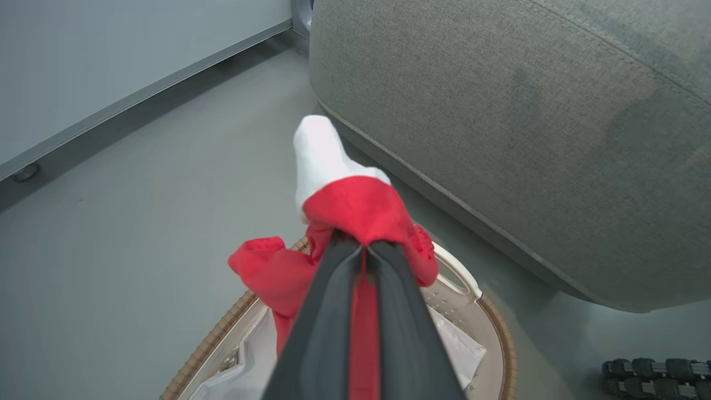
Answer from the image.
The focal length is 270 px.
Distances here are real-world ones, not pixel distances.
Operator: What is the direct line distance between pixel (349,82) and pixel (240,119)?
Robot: Around 28.3 cm.
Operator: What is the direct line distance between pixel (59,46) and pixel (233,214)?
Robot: Around 30.6 cm.
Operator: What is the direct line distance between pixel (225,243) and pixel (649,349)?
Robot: Around 68.6 cm.
